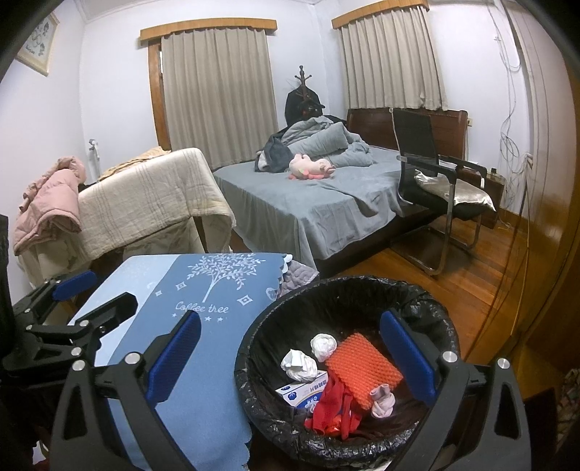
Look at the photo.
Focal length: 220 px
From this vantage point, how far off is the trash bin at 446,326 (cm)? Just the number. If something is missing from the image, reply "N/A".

27.1

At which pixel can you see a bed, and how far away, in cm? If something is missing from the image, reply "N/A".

312,203, 102.0 centimetres

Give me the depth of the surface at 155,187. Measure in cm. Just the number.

72.4

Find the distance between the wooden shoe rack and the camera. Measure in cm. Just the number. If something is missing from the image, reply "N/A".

N/A

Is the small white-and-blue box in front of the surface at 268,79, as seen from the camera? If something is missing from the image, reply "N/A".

Yep

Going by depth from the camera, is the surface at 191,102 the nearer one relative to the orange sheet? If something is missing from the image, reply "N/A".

Nope

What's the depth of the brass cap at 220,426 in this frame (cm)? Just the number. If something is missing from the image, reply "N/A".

N/A

